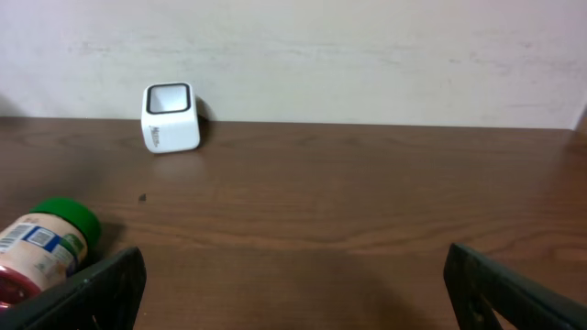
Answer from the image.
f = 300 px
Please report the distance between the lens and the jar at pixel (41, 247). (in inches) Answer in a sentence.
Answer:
The camera sees the jar at pixel (41, 247) at a depth of 9 inches.
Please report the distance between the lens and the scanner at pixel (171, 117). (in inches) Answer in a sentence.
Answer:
The camera sees the scanner at pixel (171, 117) at a depth of 19 inches.
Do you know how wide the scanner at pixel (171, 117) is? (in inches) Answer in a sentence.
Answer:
In reality, the scanner at pixel (171, 117) is 3 inches wide.
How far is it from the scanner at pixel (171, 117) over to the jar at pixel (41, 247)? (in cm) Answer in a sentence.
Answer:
The real-world distance between the scanner at pixel (171, 117) and the jar at pixel (41, 247) is approximately 27 centimetres.
